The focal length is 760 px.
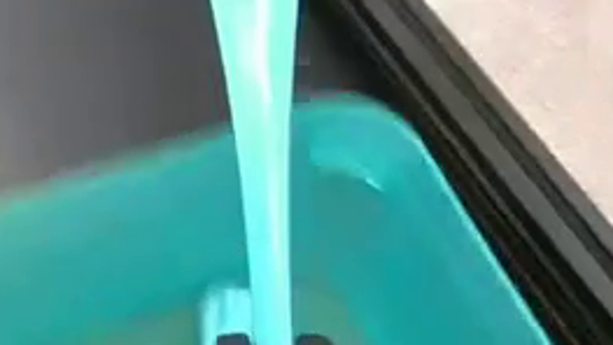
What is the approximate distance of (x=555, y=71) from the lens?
4.866 ft

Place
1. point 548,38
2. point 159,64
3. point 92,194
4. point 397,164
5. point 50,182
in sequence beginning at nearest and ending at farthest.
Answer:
point 92,194 < point 397,164 < point 50,182 < point 159,64 < point 548,38

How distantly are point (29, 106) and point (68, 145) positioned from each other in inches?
0.81

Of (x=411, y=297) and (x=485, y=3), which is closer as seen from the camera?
(x=411, y=297)

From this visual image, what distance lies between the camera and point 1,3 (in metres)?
0.268

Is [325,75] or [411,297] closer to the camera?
[411,297]

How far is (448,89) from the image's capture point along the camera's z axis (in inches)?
10.27

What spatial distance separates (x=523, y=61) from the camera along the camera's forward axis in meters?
1.482

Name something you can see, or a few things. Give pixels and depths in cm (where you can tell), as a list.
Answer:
- light-blue-handled utensil (250, 75)
- teal bin (38, 311): 18.0 cm
- light-blue handle (257, 341)

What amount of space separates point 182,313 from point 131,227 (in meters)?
0.042

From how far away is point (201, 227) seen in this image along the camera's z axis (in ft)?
0.626

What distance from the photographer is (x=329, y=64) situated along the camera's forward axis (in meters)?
0.280

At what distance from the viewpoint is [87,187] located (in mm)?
159

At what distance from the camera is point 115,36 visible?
270mm

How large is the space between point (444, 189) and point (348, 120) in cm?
2.7

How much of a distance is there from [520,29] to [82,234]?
145.8cm

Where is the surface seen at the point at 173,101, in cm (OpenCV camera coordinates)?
(-4.5, -2.4, 25.8)

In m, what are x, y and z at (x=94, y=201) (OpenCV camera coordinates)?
(-0.047, 0.006, 0.163)
